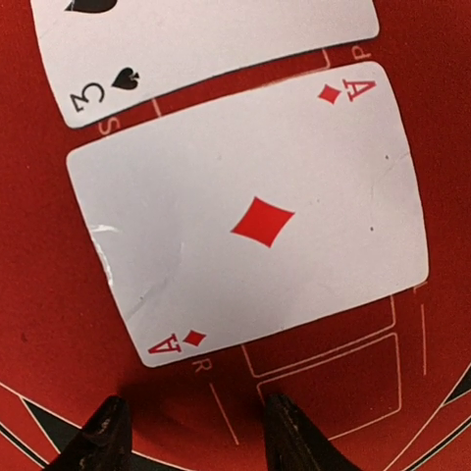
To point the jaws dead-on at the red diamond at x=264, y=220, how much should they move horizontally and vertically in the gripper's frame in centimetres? right 1.6 cm, up 5.8 cm
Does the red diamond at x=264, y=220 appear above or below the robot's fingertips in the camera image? above
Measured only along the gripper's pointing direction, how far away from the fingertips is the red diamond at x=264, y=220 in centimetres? 1.1 cm
